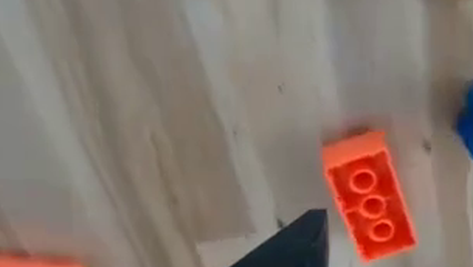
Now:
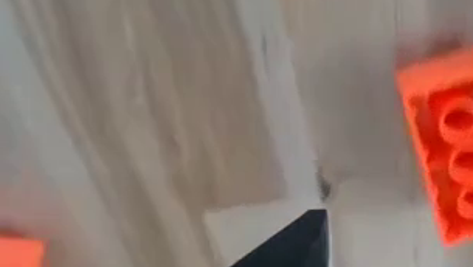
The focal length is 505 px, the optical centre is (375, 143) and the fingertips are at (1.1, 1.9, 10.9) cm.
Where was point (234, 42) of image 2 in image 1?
[215, 133]
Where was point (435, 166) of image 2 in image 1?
[350, 210]
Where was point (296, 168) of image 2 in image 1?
[260, 212]
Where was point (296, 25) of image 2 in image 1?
[255, 122]
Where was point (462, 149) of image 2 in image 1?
[368, 198]
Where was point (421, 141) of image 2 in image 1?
[339, 194]
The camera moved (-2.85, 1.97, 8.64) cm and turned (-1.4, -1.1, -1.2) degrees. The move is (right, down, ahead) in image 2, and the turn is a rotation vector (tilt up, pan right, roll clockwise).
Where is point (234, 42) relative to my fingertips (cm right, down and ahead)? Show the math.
Match in image 1: (215, 133)
Lens distortion: small
Corrected for the turn = (215, 133) rotated by (1.4, 1.1, 1.2) degrees = (226, 118)
Parallax in y = 118 - 42 = 76 px
Pixels from centre = 118 - 143 = -25 px
Depth = (focal length * move down - pixels from centre * move ahead) / parallax = (505 * 1.97 - (-25) * 8.64) / 76 = (994.85 - (-216)) / 76 = 1210.85 / 76 = 15.9 cm
Right of the camera = (x - centre x) * depth / focal length = (234 - 375) * 15.9 / 505 = -4.4 cm
Down from the camera = (y - centre y) * depth / focal length = (42 - 143) * 15.9 / 505 = -3.2 cm
From the fingertips = (right, down, depth) - fingertips = (-4.4, -3.2, 15.9) - (1.1, 1.9, 10.9) = (-5.5, -5.1, 5.0) cm
Would closing now pinch that exact spot? no
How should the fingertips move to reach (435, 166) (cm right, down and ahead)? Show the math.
Match in image 1: (350, 210)
Lens distortion: small
Corrected for the turn = (350, 210) rotated by (1.4, 1.1, 1.2) degrees = (359, 197)
Parallax in x = 359 - 435 = -76 px
Pixels from centre = 359 - 375 = -16 px
Depth = (focal length * move right - pixels from centre * move ahead) / parallax = (505 * (-2.85) - (-16) * 8.64) / (-76) = (-1439.25 - (-138.24)) / (-76) = -1301.01 / (-76) = 17.1 cm
Right of the camera = (x - centre x) * depth / focal length = (435 - 375) * 17.1 / 505 = 2.0 cm
Down from the camera = (y - centre y) * depth / focal length = (166 - 143) * 17.1 / 505 = 0.8 cm
From the fingertips = (right, down, depth) - fingertips = (2.0, 0.8, 17.1) - (1.1, 1.9, 10.9) = (0.9, -1.1, 6.2) cm
Would closing now pinch that exact spot? no
